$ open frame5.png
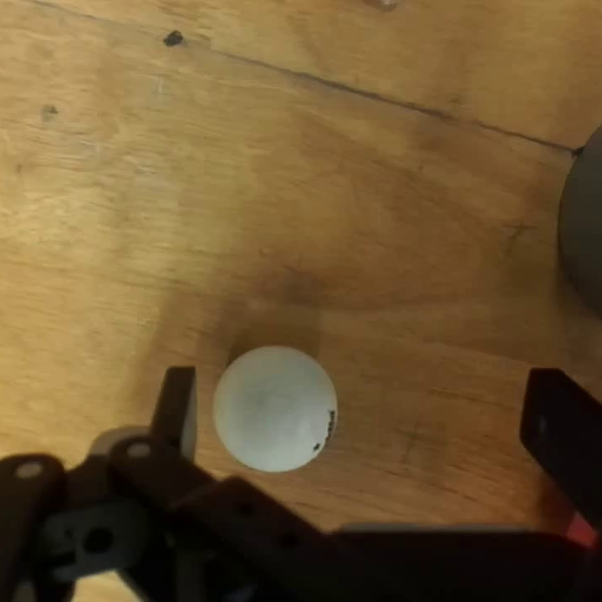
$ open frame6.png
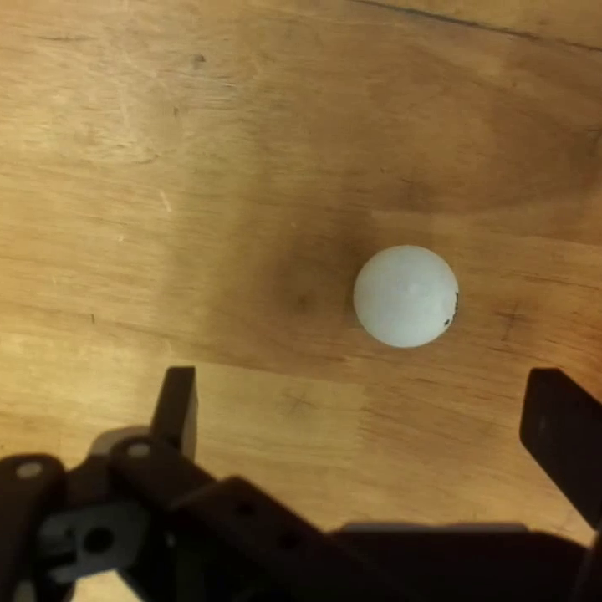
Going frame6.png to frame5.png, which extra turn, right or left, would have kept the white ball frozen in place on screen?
Left.
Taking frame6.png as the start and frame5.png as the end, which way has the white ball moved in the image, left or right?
Left.
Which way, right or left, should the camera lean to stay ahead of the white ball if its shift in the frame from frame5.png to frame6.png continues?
Right.
